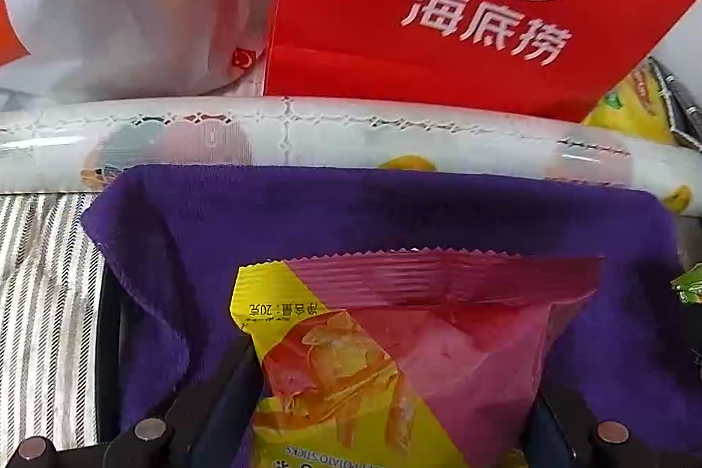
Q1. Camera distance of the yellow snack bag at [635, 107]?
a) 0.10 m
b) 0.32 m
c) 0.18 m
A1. b)

